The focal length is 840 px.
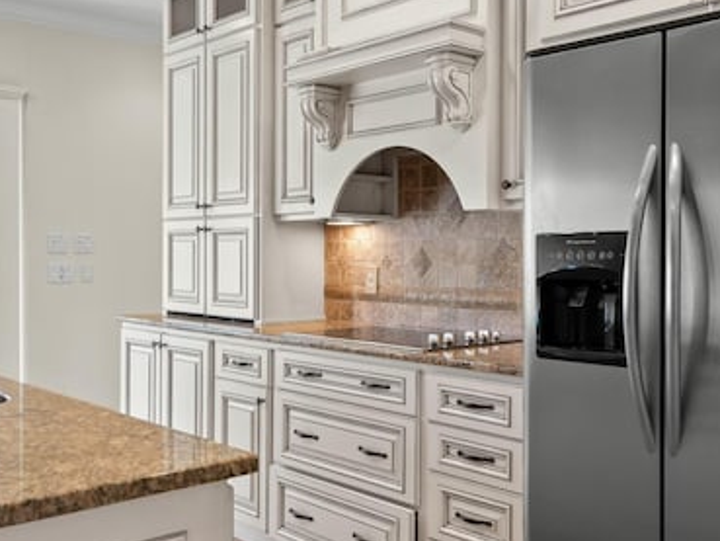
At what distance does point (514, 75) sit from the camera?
2.63m

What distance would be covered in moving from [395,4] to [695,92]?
1.43m

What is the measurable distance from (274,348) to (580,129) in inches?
64.4

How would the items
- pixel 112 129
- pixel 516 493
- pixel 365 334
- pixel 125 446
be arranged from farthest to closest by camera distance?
1. pixel 112 129
2. pixel 365 334
3. pixel 516 493
4. pixel 125 446

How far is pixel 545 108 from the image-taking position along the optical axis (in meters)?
2.06

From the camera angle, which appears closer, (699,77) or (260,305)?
(699,77)

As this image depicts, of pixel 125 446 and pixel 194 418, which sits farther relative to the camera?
pixel 194 418

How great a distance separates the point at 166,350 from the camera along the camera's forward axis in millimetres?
3803

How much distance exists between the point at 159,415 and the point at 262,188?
1180 mm

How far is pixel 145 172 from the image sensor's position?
208 inches

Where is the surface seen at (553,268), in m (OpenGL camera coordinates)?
(0.47, 0.01, -2.03)

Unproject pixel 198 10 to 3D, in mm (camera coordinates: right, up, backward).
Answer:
(-755, 1210, -3853)

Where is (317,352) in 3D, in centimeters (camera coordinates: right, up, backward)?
(-15, -29, -301)

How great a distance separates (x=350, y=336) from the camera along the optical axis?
3081 mm

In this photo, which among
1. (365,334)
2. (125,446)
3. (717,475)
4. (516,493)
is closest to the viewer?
(125,446)

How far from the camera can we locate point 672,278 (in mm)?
1767

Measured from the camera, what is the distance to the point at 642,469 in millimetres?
1860

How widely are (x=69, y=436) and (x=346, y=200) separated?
2096mm

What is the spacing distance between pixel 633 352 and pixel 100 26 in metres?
4.19

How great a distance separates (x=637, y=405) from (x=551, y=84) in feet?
2.58

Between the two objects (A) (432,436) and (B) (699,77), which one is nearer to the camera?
(B) (699,77)

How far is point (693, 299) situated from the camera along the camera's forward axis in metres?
1.74

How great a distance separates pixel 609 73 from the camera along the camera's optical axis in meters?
1.92
